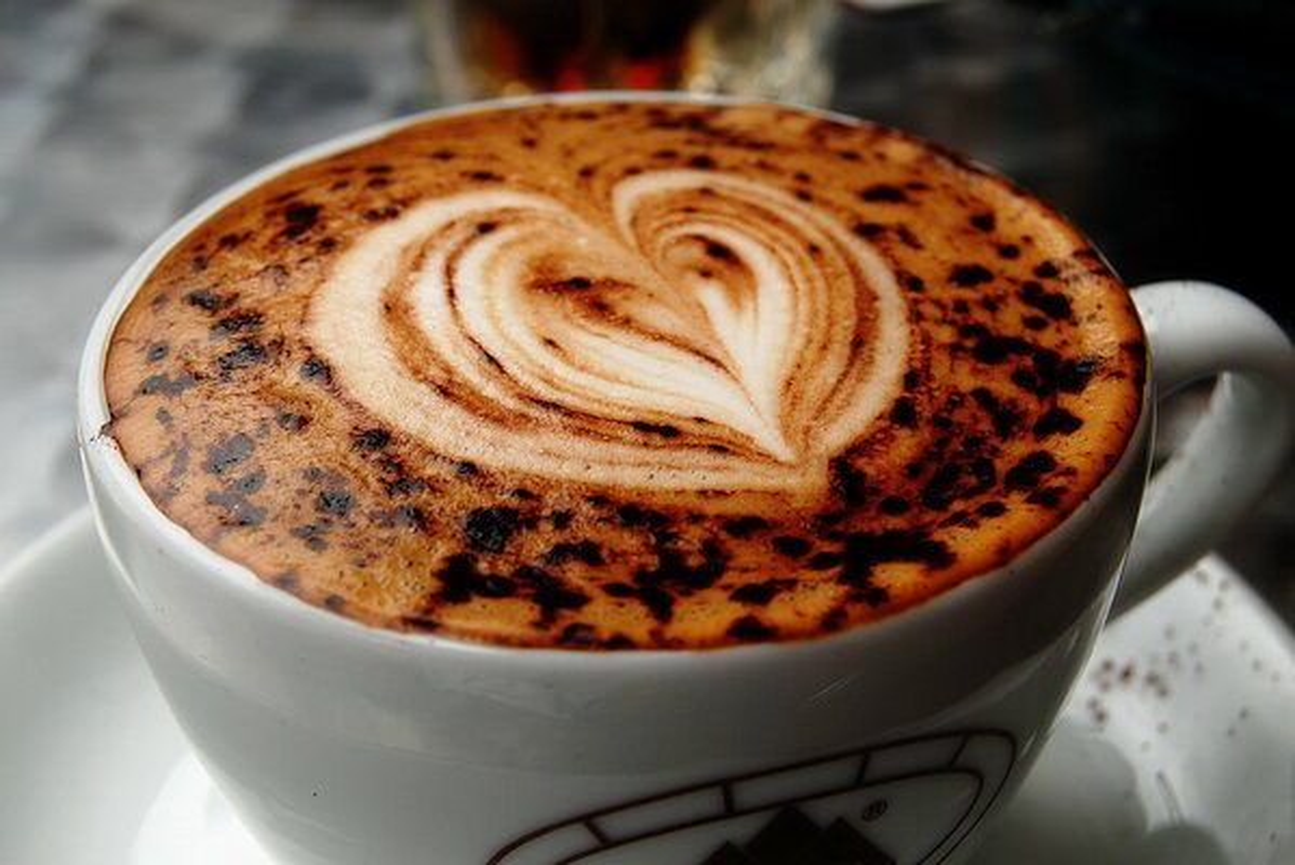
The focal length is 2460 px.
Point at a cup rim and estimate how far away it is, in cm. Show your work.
Pixel: (379, 636)
Opposite edges: (85, 386), (1105, 498)
Size in pixels = sqrt((1105 - 85)**2 + (498 - 386)**2) = 1026 px
Actual size ~ 8.8 cm
Distance from the camera = focal length * actual size / size in pixels = 2460 * 8.8 / 1026 = 21.1 cm
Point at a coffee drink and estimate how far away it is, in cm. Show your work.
Pixel: (625, 379)
Opposite edges: (107, 379), (1144, 353)
Size in pixels = sqrt((1144 - 107)**2 + (379 - 353)**2) = 1037 px
Actual size ~ 9.6 cm
Distance from the camera = focal length * actual size / size in pixels = 2460 * 9.6 / 1037 = 22.8 cm
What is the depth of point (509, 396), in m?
0.222
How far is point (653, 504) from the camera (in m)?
0.212
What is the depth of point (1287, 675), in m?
0.265
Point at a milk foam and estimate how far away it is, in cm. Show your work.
Pixel: (619, 331)
Opposite edges: (308, 323), (904, 344)
Size in pixels = sqrt((904 - 308)**2 + (344 - 323)**2) = 596 px
Actual size ~ 5.7 cm
Distance from the camera = focal length * actual size / size in pixels = 2460 * 5.7 / 596 = 23.5 cm
